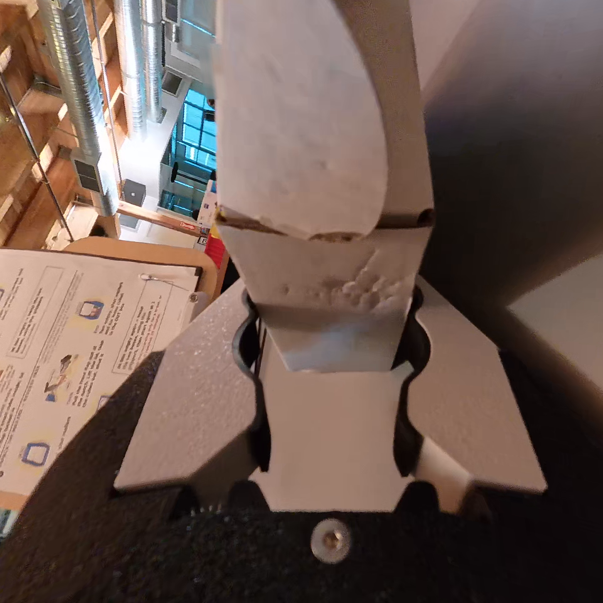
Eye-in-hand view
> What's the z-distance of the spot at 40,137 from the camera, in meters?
About 4.592 metres
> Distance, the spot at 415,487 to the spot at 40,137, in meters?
About 5.910 metres
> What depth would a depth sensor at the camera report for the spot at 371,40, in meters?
About 0.096 metres
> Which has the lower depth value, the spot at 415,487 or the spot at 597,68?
The spot at 415,487
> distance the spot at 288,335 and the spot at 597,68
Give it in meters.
About 0.130 metres
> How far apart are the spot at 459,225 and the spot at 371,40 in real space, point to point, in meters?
About 0.078 metres
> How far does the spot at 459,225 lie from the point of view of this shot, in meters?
About 0.140 metres
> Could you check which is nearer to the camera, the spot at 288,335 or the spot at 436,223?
The spot at 288,335
